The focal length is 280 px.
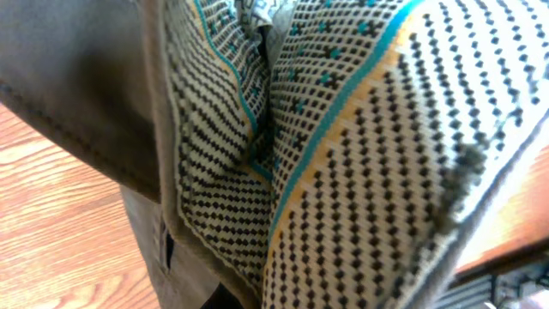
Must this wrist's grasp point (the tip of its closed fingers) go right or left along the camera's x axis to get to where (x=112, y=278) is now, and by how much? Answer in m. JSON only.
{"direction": "left", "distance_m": 0.175}

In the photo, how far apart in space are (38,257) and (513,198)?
558 mm

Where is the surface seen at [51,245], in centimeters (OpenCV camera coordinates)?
(-22.0, 8.9, 27.1)

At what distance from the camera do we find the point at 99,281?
29.7cm

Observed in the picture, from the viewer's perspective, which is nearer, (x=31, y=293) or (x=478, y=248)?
(x=31, y=293)

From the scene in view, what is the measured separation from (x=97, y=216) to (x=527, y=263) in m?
0.542

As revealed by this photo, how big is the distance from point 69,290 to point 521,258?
58.1 cm

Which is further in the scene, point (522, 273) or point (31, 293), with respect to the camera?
point (522, 273)

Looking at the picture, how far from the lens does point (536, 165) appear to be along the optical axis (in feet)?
1.140

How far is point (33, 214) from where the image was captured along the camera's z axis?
0.255m

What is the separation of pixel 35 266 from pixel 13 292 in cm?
4.1

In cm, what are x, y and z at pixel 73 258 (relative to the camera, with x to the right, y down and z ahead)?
(-20.6, 10.5, 28.1)

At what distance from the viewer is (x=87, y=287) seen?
0.298m

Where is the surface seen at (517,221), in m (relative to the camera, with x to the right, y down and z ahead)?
(0.337, 0.092, 0.382)

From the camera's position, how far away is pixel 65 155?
0.239m

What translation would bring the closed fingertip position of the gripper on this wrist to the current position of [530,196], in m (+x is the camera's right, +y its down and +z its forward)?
(0.341, 0.020, 0.271)

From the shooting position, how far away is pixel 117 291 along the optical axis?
307 millimetres

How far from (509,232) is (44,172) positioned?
56.0 cm

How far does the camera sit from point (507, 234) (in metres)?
0.390

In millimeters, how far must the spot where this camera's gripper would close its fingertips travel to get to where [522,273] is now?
470

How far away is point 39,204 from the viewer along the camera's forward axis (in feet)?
0.829

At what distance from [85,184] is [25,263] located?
0.361 feet

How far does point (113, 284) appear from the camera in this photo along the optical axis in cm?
30.3

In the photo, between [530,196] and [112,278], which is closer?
[112,278]
